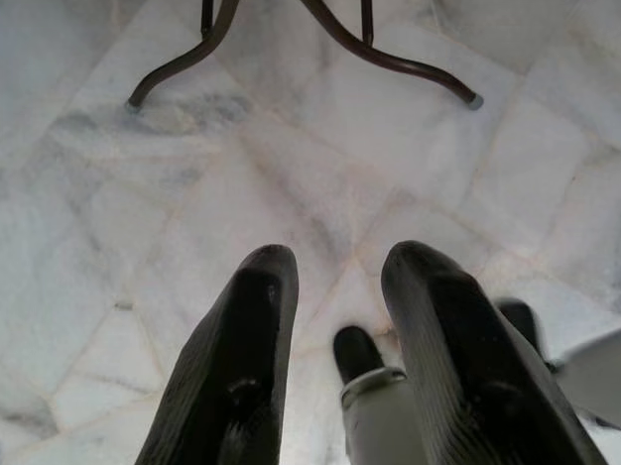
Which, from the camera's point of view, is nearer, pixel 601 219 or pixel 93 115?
pixel 601 219

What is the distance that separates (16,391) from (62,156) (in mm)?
434

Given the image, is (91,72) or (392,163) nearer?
(392,163)

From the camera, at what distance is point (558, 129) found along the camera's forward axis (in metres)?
0.710

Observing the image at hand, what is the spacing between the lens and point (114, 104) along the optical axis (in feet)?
2.637

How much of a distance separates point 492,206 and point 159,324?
0.610 metres

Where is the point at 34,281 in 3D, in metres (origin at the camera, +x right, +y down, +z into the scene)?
(-0.504, 0.089, 0.738)

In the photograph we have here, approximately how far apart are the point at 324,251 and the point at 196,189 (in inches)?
10.26

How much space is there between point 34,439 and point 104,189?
445mm

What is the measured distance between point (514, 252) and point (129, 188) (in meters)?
0.694

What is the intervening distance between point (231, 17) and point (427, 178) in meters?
0.406

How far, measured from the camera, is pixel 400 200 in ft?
2.326

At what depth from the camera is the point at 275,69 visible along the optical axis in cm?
77.7

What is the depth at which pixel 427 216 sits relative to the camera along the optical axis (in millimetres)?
699

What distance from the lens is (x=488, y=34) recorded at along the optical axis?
2.522 feet

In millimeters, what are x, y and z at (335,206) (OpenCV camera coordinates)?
(44, -45, 717)

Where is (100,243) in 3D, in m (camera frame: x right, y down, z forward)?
(-0.383, 0.020, 0.739)

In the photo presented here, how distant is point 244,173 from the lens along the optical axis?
74.2 centimetres

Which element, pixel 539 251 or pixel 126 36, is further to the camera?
pixel 126 36

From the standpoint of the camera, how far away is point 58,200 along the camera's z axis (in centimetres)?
76.6

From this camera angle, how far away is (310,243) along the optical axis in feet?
2.323
